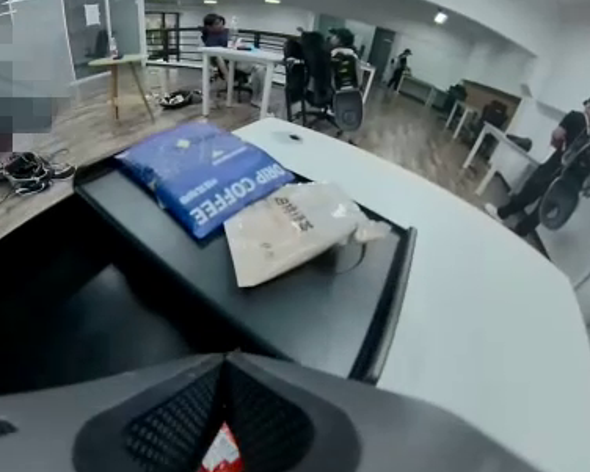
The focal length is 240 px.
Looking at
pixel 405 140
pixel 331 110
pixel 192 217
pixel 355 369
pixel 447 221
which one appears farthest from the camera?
pixel 405 140

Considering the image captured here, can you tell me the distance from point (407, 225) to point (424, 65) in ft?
20.58

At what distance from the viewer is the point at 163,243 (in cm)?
12.2

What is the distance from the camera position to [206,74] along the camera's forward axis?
2.03 metres

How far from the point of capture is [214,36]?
82.12 inches

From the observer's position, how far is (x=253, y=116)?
8.310 feet

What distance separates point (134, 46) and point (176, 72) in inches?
53.63

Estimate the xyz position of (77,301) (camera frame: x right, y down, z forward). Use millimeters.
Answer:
(-157, 51, 124)

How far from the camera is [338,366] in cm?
10.4

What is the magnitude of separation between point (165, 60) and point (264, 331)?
19.370 ft

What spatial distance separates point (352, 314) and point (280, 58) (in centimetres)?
237.7

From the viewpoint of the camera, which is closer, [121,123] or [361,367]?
[361,367]

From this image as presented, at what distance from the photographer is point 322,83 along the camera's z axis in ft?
7.29

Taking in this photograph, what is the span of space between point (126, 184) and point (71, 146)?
237.6cm

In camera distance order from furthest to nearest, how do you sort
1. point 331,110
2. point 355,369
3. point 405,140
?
point 405,140 → point 331,110 → point 355,369

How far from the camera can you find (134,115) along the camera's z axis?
208.1 cm

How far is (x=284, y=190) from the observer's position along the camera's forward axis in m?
0.17

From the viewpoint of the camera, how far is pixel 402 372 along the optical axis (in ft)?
0.61

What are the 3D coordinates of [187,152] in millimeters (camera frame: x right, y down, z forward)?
(-80, -65, 163)

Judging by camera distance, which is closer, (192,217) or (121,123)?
(192,217)

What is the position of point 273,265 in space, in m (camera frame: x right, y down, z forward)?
(-0.011, 0.015, 0.122)

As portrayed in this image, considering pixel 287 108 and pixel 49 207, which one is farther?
pixel 287 108

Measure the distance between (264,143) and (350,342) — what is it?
382 mm
